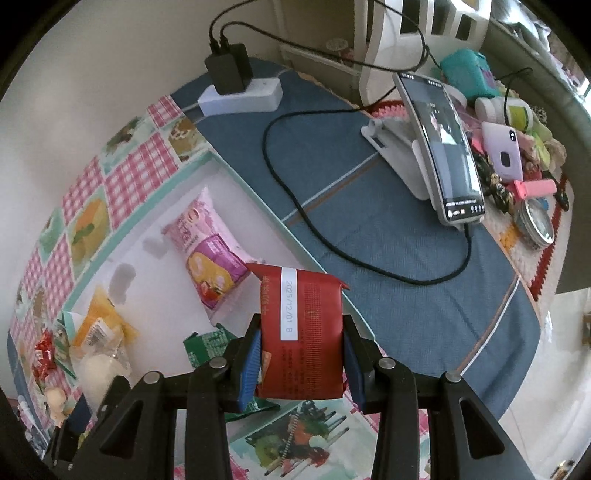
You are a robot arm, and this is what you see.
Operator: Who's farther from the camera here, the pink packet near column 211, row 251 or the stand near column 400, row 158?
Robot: The stand
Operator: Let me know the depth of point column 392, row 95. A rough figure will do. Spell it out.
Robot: Twenty-three centimetres
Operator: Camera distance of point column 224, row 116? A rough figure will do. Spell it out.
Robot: Twenty-six centimetres
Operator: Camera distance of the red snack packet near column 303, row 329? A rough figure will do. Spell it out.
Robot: Ten centimetres
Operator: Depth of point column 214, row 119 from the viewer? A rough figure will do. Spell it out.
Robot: Twenty-six centimetres
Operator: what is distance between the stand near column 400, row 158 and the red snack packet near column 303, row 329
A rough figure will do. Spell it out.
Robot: Twenty-one centimetres
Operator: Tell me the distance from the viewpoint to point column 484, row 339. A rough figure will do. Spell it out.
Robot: Sixteen centimetres
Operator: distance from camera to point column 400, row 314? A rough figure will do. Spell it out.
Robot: Seventeen centimetres
